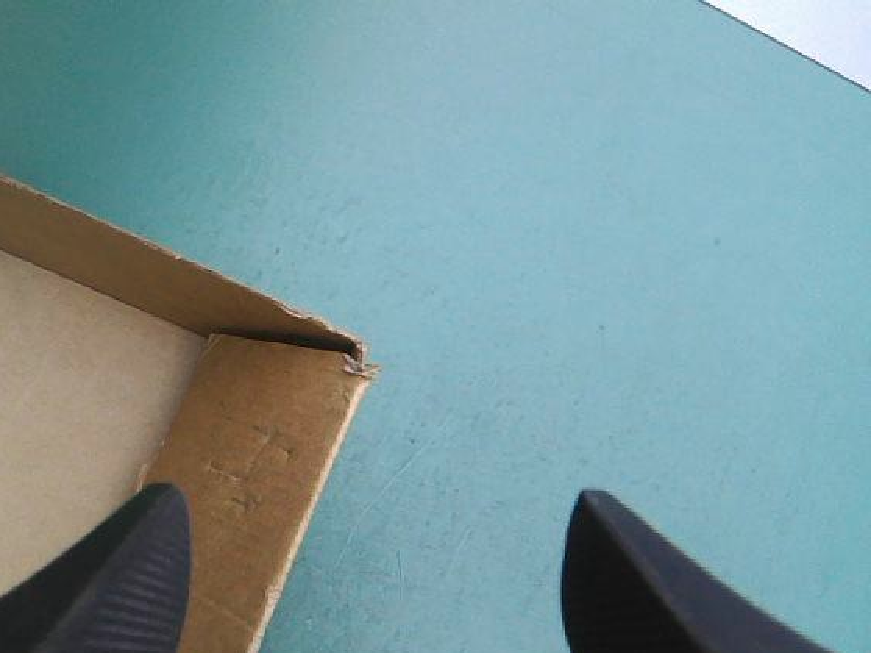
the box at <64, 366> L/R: Left
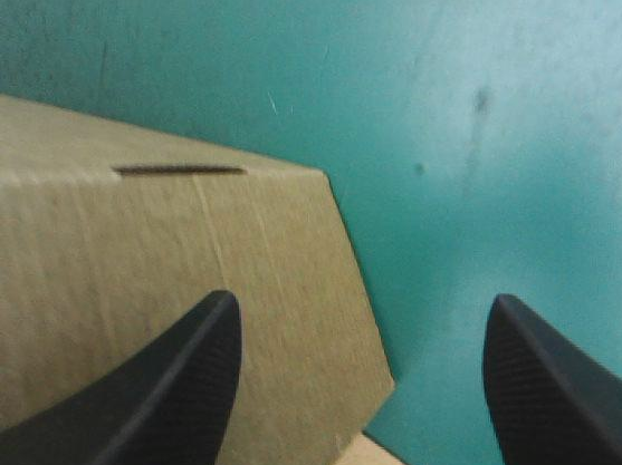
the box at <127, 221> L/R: Left
